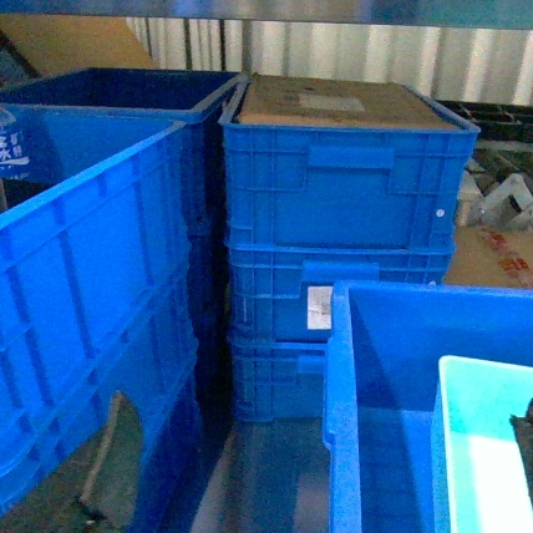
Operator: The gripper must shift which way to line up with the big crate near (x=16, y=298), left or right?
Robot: The answer is left.
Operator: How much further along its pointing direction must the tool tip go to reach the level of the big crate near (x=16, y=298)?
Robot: Estimated 21.4 cm.
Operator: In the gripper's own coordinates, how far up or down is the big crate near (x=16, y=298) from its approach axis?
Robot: Move 9.0 cm down.
